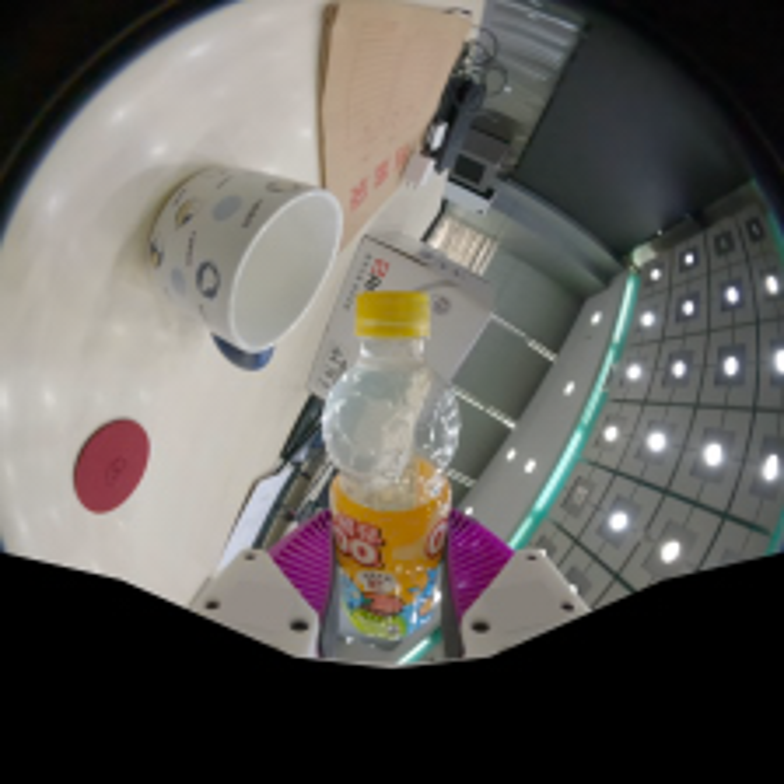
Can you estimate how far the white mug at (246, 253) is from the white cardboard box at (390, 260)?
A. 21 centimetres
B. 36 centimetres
B.

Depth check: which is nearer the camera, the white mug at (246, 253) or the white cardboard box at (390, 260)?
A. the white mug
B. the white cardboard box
A.

